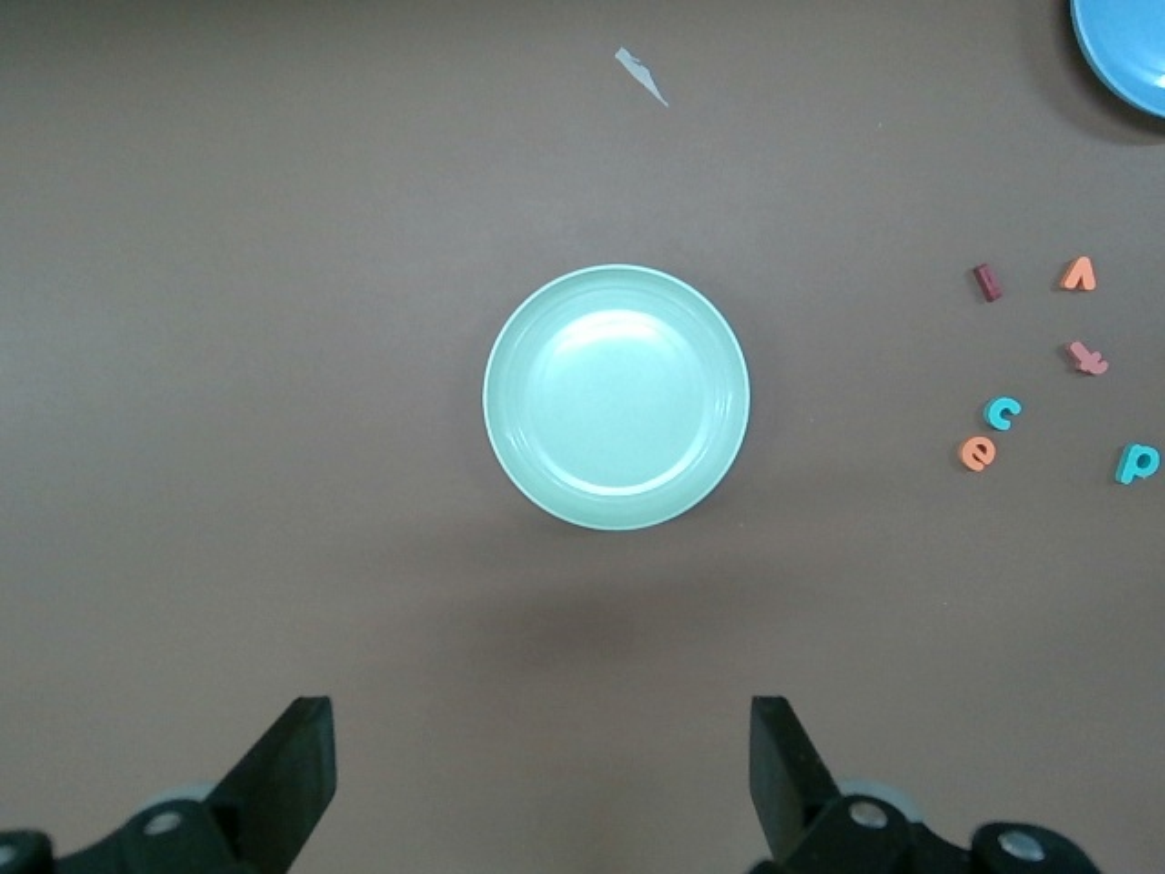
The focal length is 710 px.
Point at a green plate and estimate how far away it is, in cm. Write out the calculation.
Pixel: (616, 374)
Opposite edges: (522, 492), (710, 304)
Span in the image = √((710 − 522)² + (492 − 304)²) = 266 px
Physical span ≈ 19.6 cm
Distance = focal length × physical span / span in the image = 710 × 19.6 / 266 = 52.3 cm
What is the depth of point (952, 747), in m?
0.574
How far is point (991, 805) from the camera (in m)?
0.579
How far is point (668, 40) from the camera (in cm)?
51.6
